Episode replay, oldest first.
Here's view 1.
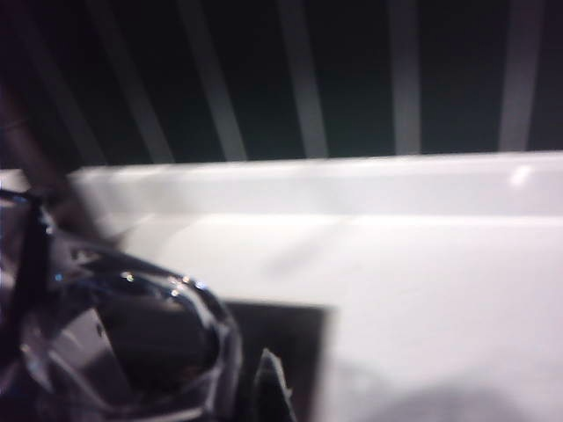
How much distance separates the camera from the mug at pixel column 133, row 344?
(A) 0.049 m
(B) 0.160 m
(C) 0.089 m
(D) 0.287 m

(D)

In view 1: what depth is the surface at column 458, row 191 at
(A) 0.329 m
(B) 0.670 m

(A)

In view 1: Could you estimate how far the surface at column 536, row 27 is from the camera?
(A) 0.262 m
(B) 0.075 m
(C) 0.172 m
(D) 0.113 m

(A)

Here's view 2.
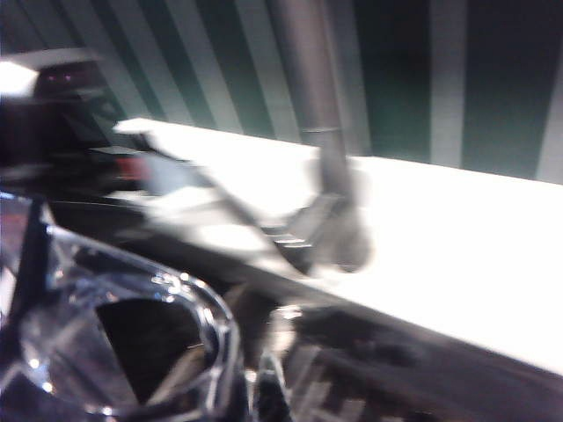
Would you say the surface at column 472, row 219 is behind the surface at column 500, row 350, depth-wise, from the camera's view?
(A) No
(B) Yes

(B)

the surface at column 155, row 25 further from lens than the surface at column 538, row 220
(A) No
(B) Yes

(B)

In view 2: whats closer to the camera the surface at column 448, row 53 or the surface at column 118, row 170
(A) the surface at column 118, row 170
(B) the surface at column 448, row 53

(B)

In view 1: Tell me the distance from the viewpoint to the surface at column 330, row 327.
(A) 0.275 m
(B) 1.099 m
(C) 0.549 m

(A)

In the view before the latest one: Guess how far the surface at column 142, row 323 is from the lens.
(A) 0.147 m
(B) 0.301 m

(B)

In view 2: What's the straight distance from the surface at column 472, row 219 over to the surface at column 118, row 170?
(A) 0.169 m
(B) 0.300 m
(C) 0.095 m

(B)

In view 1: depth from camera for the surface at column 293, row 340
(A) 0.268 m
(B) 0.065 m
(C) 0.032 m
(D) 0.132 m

(A)

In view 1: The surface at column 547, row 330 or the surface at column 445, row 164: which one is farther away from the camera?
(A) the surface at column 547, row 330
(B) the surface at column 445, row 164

(B)

